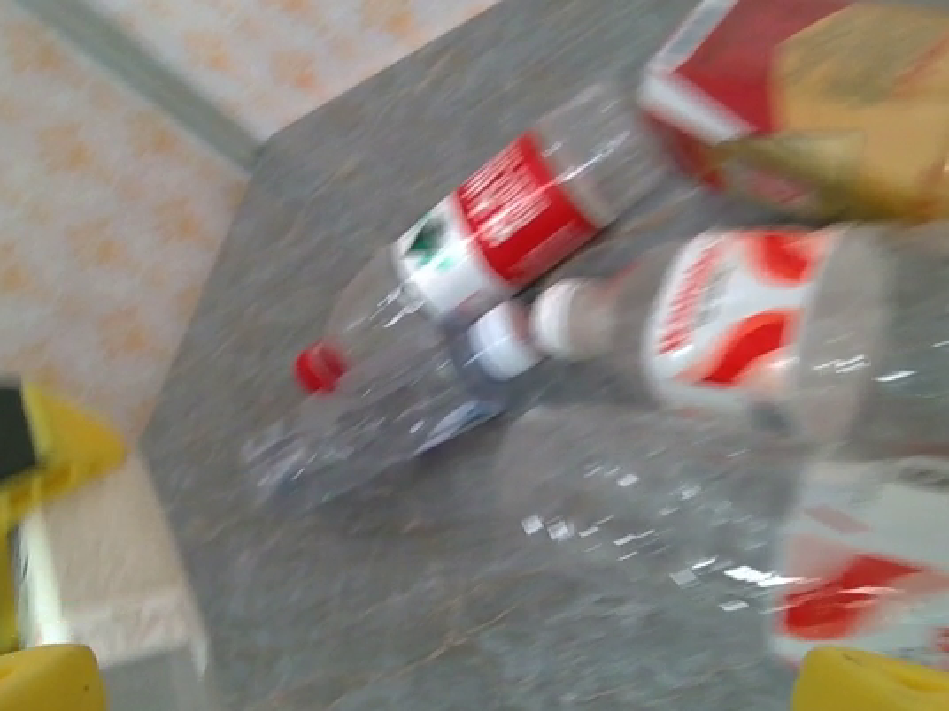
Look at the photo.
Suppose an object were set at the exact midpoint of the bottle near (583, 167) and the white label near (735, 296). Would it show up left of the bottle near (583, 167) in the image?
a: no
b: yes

a

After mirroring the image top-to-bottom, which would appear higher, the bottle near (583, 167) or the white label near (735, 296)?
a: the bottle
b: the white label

b

